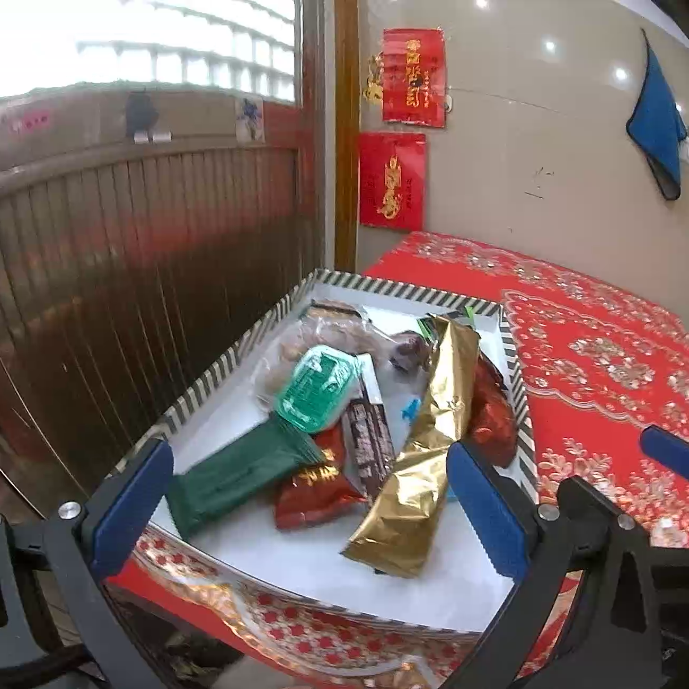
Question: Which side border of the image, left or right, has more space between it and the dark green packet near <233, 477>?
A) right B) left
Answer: A)

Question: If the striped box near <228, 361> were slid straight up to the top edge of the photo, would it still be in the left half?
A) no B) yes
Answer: B)

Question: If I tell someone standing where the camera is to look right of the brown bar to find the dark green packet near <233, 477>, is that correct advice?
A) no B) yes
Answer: A)

